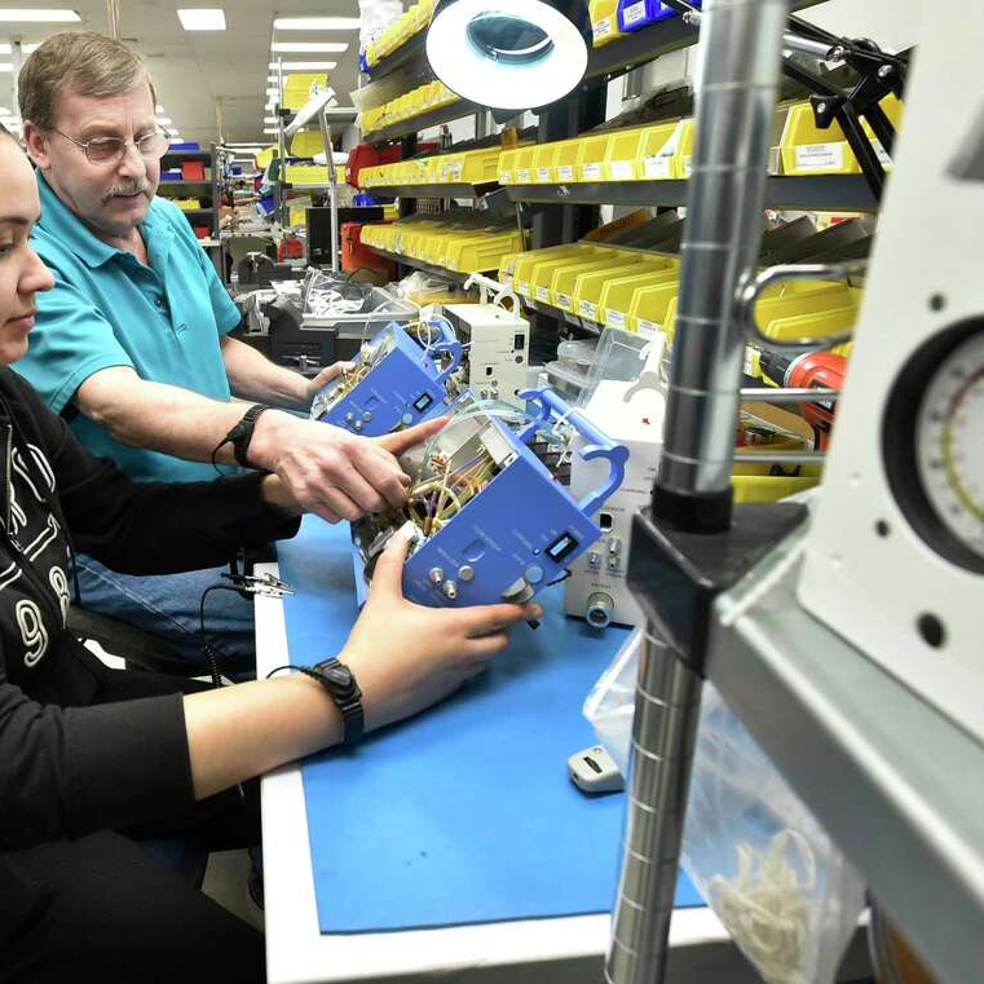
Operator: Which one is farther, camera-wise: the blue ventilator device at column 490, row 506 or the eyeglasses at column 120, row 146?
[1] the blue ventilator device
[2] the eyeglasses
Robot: [2] the eyeglasses
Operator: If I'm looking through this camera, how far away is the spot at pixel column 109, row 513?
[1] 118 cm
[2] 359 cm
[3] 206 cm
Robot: [1] 118 cm
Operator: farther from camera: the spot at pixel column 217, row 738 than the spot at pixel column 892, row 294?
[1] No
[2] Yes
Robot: [2] Yes
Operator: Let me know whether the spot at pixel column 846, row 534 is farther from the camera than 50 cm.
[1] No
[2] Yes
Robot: [1] No
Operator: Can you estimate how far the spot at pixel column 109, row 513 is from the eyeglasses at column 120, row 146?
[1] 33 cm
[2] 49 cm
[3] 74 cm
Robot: [2] 49 cm
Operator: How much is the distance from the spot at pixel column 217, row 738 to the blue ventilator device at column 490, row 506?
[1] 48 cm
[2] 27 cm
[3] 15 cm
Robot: [2] 27 cm
